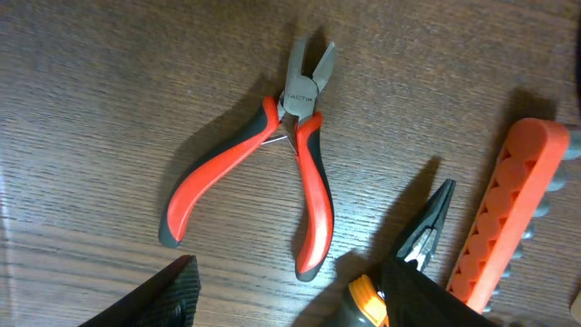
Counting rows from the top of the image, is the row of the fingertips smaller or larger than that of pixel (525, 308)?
smaller

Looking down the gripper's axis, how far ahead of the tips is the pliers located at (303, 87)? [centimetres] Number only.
4.4

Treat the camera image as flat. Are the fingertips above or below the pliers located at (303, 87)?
below

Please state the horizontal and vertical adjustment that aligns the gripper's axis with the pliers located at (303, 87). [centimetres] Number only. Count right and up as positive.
0.6, 5.0

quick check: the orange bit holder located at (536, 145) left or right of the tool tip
right

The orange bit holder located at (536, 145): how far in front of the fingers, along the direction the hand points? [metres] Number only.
0.041

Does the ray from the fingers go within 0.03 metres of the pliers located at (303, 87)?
no

